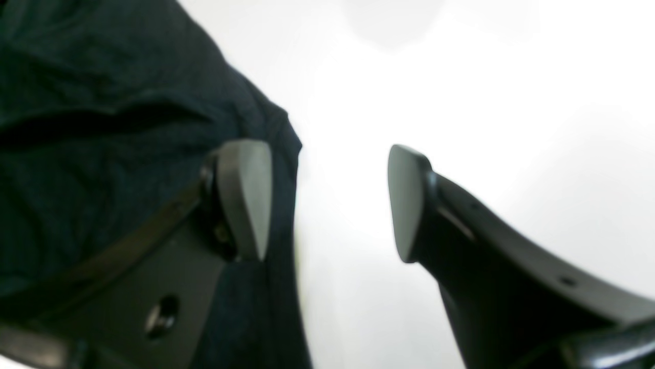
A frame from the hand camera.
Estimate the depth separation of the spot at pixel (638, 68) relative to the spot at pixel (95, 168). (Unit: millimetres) 60
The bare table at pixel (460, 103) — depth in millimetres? 205
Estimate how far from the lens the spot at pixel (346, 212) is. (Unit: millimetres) 178
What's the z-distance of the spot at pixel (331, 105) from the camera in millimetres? 193
